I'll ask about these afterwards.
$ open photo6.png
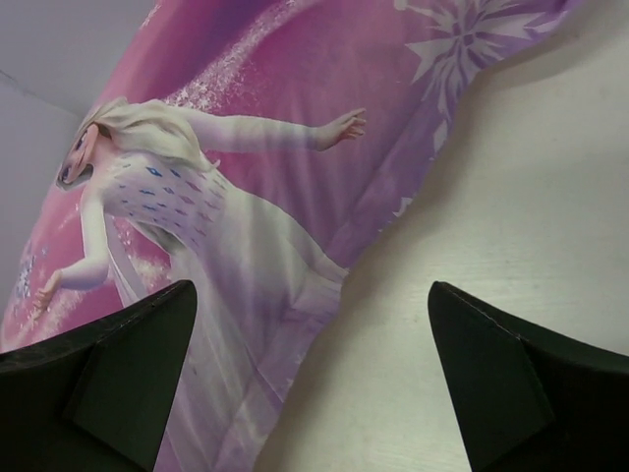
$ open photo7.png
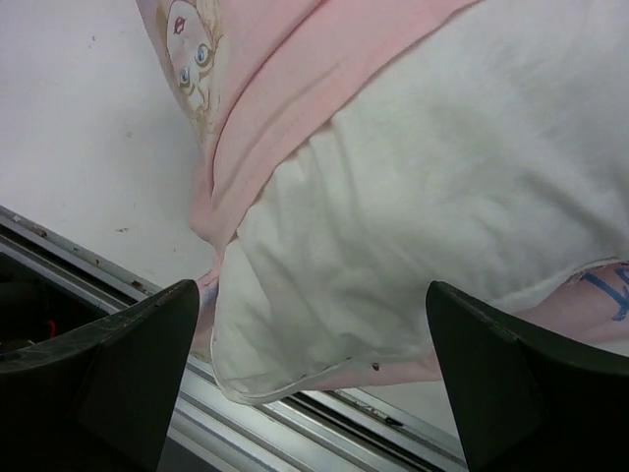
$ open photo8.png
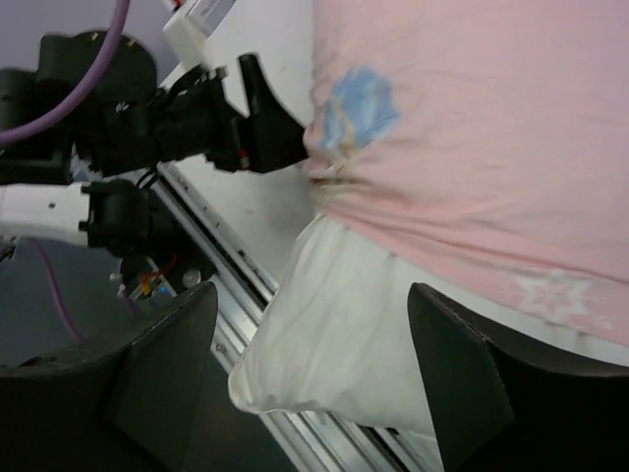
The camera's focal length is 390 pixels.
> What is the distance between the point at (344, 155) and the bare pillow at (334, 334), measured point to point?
Roughly 14 cm in a straight line.
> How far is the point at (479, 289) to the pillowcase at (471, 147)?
Somewhere around 10 cm.
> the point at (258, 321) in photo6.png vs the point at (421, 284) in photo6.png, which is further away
Probably the point at (421, 284) in photo6.png.
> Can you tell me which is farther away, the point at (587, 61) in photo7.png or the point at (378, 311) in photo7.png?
The point at (378, 311) in photo7.png is farther.
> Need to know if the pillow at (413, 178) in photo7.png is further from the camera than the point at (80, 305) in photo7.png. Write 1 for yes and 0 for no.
0
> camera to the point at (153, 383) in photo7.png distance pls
Approximately 11 cm.
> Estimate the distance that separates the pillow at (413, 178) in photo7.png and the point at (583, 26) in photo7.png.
That's roughly 7 cm.
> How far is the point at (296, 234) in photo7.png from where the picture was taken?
Depth: 16 cm.
